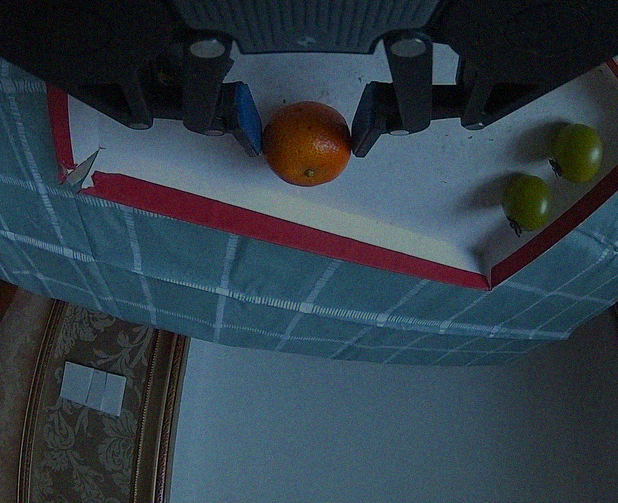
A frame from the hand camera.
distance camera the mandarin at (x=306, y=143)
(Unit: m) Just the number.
0.125
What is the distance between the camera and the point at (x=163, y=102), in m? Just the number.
0.080
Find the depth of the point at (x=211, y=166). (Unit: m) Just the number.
0.198
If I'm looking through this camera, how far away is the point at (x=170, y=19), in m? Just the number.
0.044
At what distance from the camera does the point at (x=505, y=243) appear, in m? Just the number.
0.241
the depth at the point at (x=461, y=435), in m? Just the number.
0.637
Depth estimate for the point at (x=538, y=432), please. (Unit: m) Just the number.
0.619
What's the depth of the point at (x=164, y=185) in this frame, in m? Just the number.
0.193
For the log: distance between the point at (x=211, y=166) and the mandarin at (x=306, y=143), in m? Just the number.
0.094
